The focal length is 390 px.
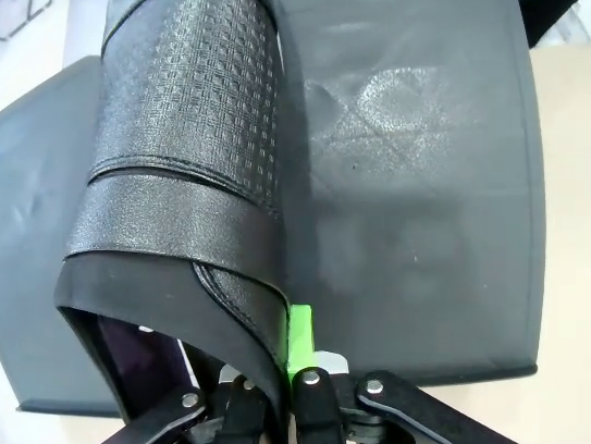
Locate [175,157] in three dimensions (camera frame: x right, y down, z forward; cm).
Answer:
(-3.2, -1.7, 10.2)

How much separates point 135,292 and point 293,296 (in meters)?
0.140

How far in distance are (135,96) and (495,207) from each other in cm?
17.8

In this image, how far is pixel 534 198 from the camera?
18.6 cm

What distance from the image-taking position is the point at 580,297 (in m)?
0.244

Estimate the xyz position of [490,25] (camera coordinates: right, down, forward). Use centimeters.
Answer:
(10.6, -10.6, 17.7)

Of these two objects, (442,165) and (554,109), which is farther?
(554,109)

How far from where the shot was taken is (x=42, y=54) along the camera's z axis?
1.644m

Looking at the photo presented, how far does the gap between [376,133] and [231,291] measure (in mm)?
131

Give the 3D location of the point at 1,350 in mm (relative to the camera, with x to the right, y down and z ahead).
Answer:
(-267, 118, 276)

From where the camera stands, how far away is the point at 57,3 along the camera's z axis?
167.4 centimetres

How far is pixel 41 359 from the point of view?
26.4cm

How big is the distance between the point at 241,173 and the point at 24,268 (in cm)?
24.8

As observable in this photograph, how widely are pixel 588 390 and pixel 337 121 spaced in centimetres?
28.4

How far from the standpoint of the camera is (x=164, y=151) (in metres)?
0.102

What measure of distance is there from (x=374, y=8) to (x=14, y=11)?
107.16 inches

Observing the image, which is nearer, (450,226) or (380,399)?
(380,399)

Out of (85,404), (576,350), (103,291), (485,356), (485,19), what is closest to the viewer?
(103,291)

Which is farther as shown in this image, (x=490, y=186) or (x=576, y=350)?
(x=576, y=350)

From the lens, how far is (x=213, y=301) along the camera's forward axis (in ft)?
0.311

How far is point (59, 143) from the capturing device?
23.2 cm

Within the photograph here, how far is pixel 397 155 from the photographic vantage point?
19.7 cm

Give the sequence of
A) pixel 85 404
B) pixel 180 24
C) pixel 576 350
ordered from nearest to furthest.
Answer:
1. pixel 180 24
2. pixel 576 350
3. pixel 85 404
